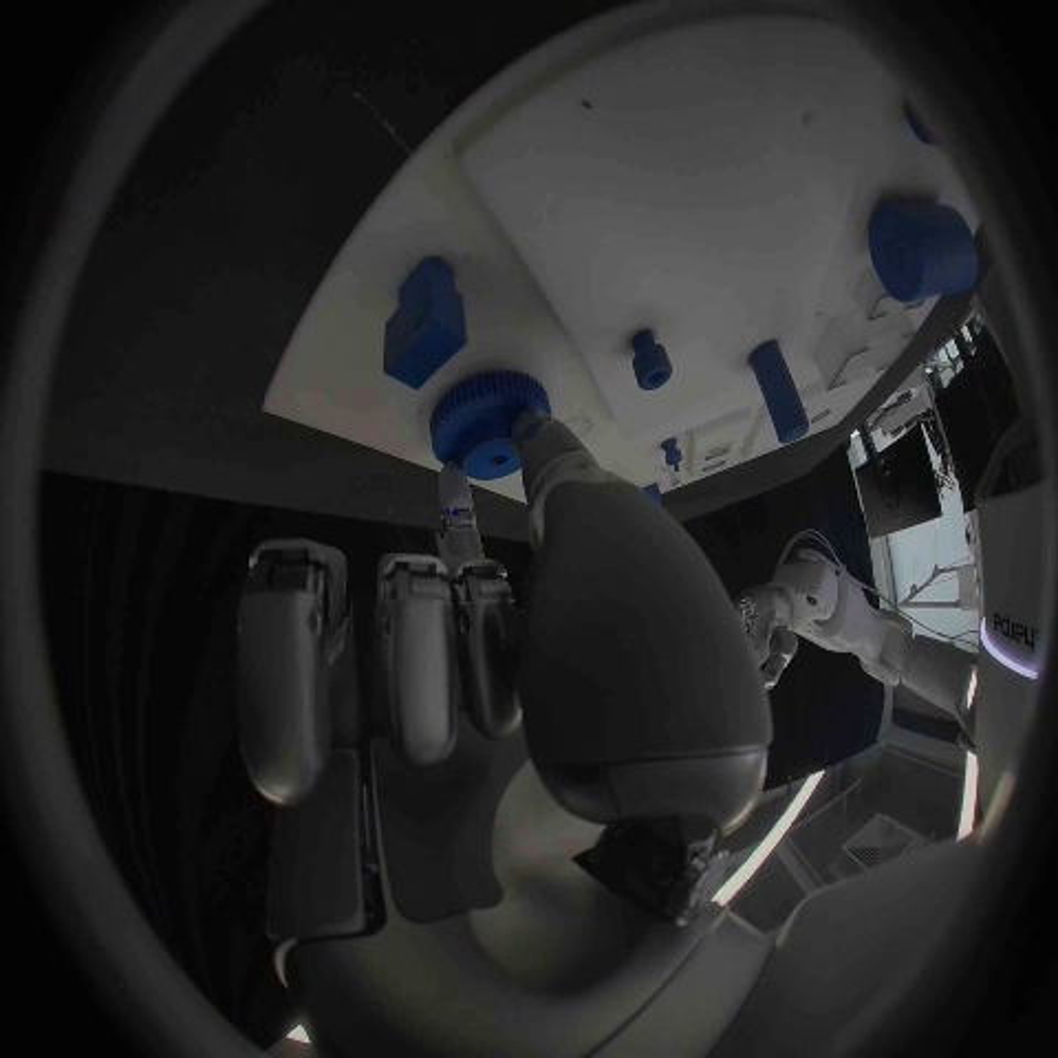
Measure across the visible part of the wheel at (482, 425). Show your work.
True size ≈ 4.5 cm
Edges: (461, 466), (512, 371)
Size in pixels = √((512 - 461)² + (466 - 371)²) = 108 px
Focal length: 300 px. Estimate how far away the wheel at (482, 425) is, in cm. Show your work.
Distance from the camera = focal length · true size / size in pixels = 300 · 4.5 / 108 = 12.5 cm
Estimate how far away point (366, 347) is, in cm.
9.0
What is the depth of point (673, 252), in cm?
6.3
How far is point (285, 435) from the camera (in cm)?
12.3
